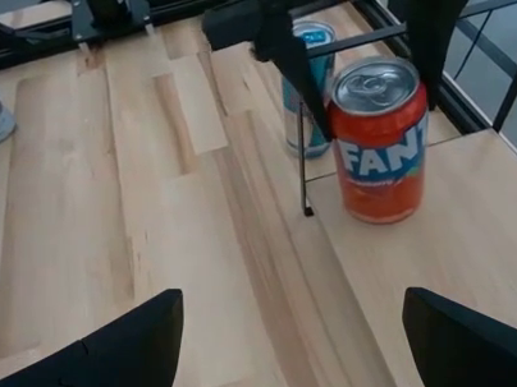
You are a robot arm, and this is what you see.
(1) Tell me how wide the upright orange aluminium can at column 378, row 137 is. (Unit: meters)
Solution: roughly 0.061 meters
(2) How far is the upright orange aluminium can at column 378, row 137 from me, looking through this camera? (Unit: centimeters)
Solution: roughly 25.6 centimeters
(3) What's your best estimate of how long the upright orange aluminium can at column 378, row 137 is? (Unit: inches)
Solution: roughly 4.8 inches
